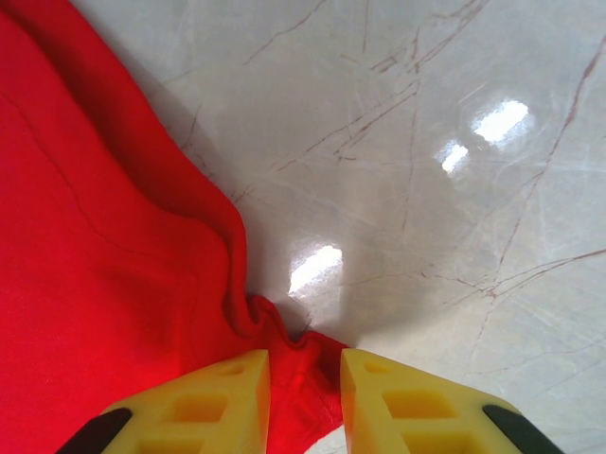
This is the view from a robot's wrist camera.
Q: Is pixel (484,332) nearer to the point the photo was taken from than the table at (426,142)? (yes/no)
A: No.
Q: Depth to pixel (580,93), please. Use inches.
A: 2.6
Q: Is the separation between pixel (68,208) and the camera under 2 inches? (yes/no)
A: No.
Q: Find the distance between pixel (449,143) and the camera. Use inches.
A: 2.8
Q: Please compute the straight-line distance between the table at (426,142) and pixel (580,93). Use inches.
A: 1.1
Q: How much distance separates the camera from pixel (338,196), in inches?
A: 3.1
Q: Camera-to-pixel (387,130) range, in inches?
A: 2.8
